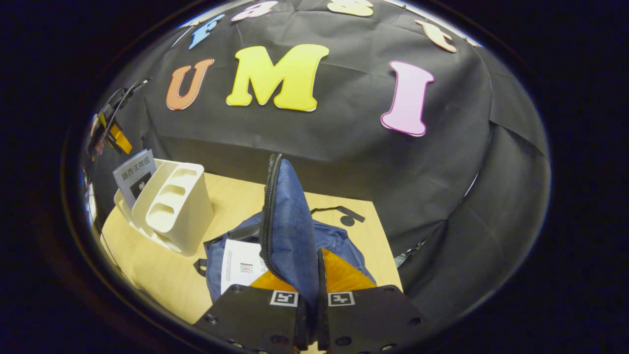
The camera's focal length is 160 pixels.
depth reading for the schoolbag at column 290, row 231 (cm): 9.8
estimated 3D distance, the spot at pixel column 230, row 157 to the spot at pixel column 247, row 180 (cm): 15.0
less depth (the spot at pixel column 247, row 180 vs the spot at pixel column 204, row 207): spot at pixel column 204, row 207
